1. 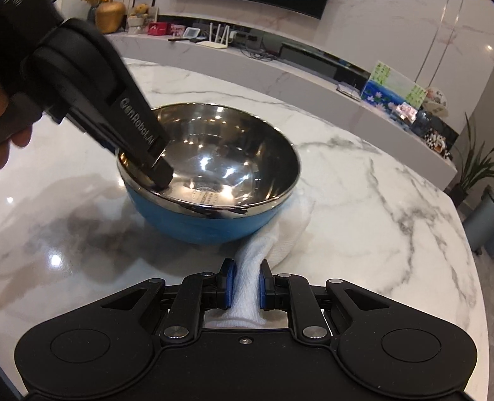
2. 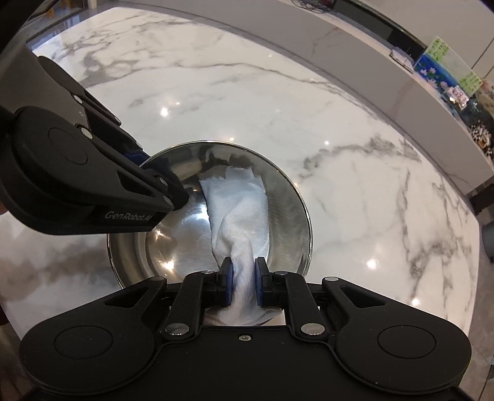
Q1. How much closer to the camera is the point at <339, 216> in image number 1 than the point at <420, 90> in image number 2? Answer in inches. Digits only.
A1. 22.6

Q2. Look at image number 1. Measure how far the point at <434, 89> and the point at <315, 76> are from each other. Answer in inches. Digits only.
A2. 32.1

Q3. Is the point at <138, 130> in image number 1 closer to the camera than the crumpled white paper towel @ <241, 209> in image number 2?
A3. yes

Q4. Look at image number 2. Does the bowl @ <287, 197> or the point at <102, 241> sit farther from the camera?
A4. point at <102, 241>

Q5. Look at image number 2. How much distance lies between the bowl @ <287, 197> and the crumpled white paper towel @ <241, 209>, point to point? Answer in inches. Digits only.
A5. 1.3

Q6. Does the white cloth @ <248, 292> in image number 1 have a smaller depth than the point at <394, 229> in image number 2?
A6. yes

